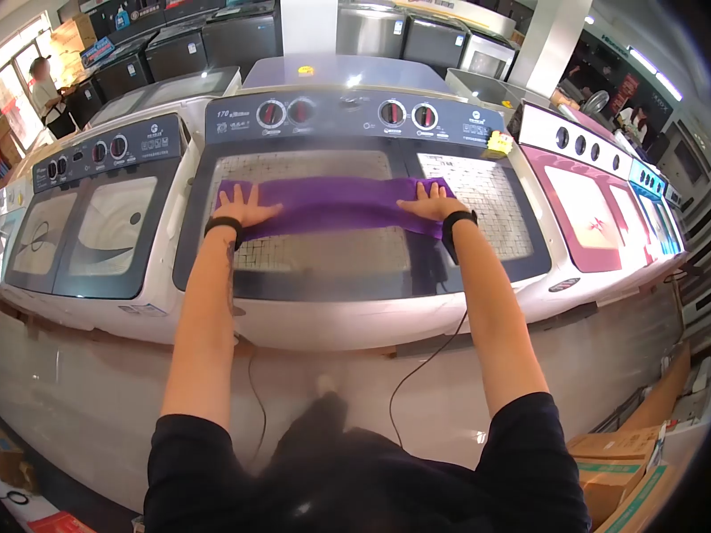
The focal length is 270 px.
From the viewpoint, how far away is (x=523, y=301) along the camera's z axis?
69.0 cm

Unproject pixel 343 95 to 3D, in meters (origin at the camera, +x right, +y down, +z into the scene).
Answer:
(-0.021, -0.439, 0.602)

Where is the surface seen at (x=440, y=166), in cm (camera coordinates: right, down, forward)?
(22.0, -24.8, 63.5)

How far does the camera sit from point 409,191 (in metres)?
0.571

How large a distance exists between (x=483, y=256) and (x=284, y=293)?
39.3cm

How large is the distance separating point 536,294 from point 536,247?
0.551ft

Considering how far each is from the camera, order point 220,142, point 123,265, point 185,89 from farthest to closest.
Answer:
point 185,89, point 220,142, point 123,265

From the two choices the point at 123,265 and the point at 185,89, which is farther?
the point at 185,89

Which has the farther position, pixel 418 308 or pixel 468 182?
pixel 418 308

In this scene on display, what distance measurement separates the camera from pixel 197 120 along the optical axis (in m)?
0.715

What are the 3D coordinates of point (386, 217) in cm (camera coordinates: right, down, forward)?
(6.3, -9.9, 54.4)

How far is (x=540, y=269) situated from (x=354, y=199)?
0.494 metres

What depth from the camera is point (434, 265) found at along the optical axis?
0.543 m

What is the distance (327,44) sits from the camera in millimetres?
1541

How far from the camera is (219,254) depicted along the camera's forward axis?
0.327 m

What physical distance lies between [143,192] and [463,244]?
751 mm

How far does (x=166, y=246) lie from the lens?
532 mm

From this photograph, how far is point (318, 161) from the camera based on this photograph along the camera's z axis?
0.597 metres

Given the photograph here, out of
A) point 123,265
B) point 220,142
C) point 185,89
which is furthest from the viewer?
point 185,89

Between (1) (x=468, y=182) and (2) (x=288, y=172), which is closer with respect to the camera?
(2) (x=288, y=172)

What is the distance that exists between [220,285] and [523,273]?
640mm

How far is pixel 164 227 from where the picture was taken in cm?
52.3

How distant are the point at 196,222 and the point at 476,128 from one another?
778mm
